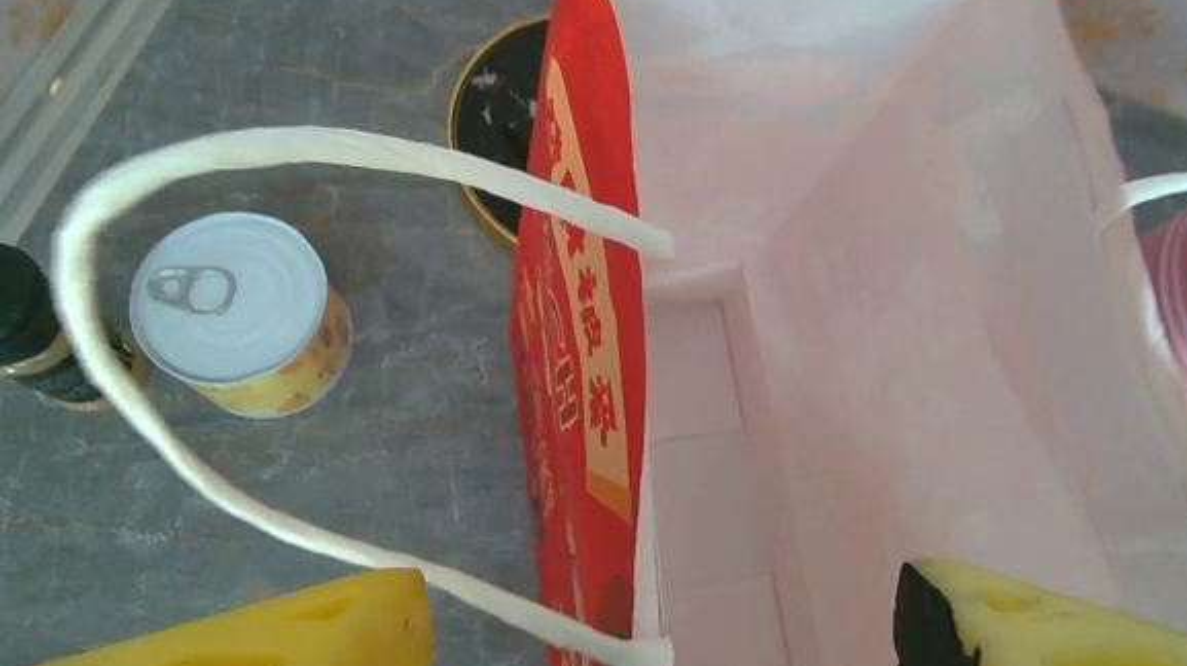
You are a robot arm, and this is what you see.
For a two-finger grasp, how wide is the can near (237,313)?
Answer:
9.3 cm wide.
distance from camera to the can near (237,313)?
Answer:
32.6 cm.
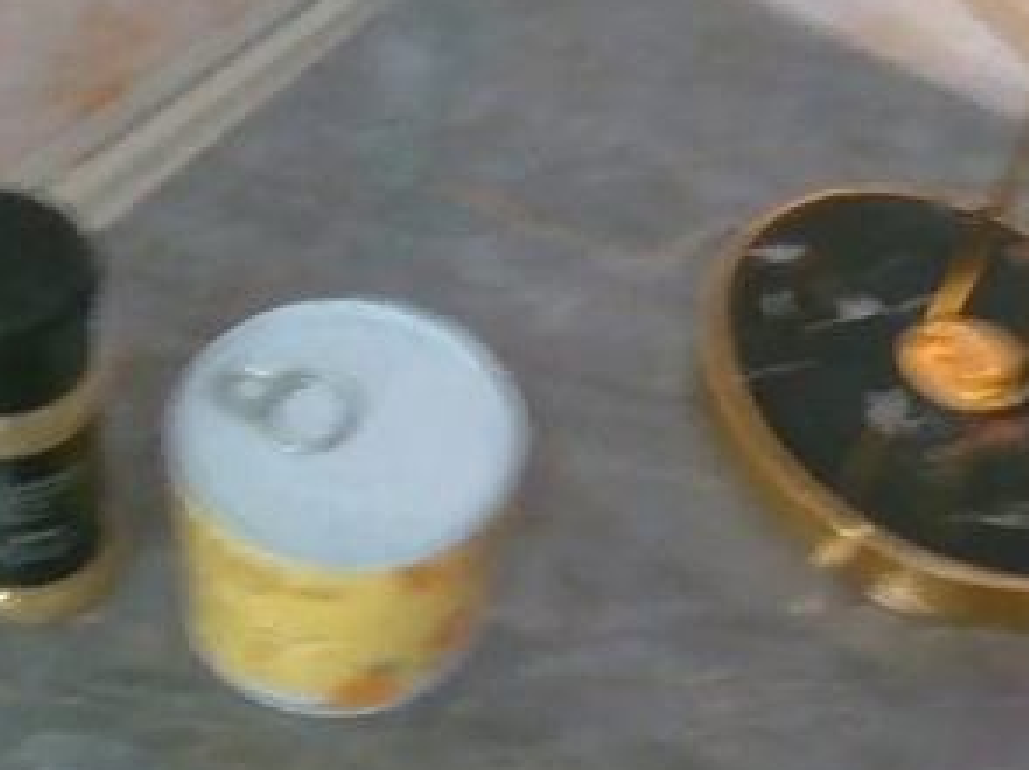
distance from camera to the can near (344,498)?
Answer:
28.8 cm.
